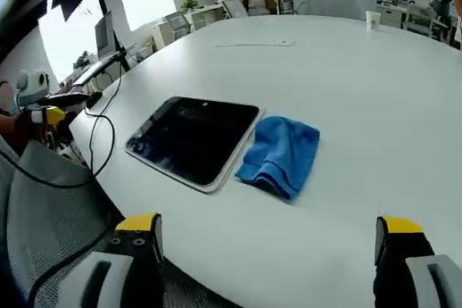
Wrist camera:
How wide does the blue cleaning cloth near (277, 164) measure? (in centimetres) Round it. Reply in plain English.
To grasp the blue cleaning cloth near (277, 164), the gripper must open about 8 centimetres.
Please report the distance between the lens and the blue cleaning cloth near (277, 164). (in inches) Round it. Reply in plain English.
Relative to the camera, the blue cleaning cloth near (277, 164) sits at a depth of 8 inches.
